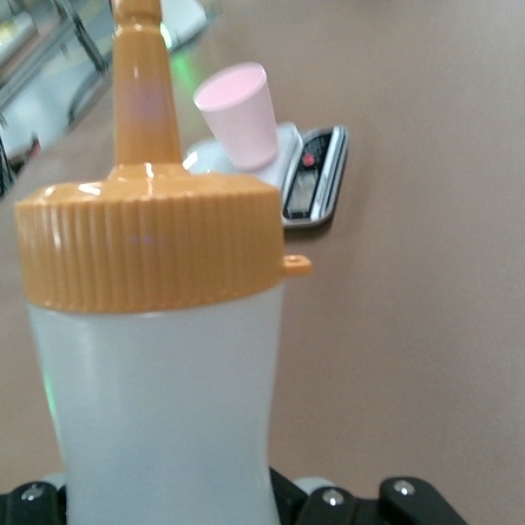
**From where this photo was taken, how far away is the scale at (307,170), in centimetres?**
48.2 centimetres.

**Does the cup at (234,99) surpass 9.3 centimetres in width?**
No

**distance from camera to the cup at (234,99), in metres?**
It's 0.450 metres away.

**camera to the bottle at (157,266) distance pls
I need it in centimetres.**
7.2 centimetres from the camera.

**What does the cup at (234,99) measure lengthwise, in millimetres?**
Around 107 millimetres, longest side.

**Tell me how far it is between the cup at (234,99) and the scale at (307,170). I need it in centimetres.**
That's roughly 10.5 centimetres.

